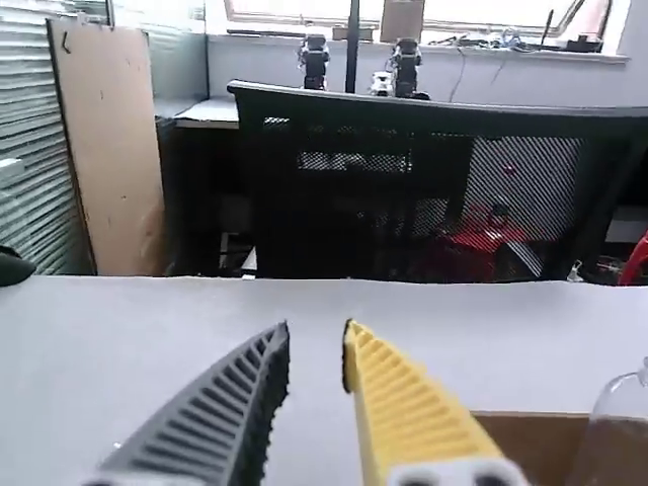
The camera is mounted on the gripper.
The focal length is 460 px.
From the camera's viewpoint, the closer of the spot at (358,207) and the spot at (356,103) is the spot at (356,103).
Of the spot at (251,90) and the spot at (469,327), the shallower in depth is the spot at (469,327).
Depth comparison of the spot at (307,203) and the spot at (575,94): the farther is the spot at (575,94).
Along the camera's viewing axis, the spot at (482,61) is 230.5 cm out.
